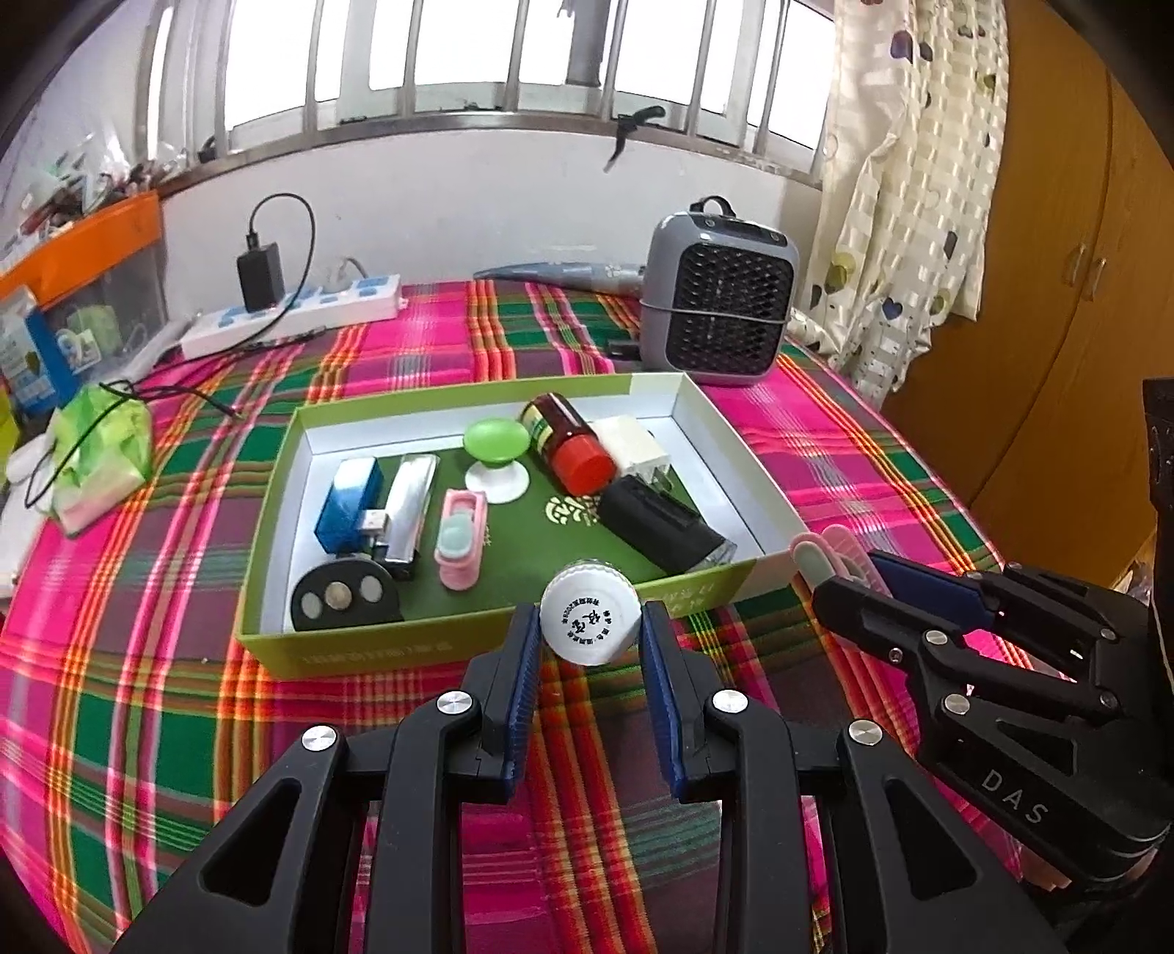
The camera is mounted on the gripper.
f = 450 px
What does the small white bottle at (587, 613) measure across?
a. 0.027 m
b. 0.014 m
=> a
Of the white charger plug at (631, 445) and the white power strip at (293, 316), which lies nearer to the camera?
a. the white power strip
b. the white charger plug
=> b
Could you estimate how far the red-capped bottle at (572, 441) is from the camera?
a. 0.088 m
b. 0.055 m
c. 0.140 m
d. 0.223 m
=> d
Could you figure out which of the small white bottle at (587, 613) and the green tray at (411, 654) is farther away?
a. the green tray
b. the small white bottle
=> a
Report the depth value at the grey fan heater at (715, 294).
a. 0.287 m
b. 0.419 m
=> a
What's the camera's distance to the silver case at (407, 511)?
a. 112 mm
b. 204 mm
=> b
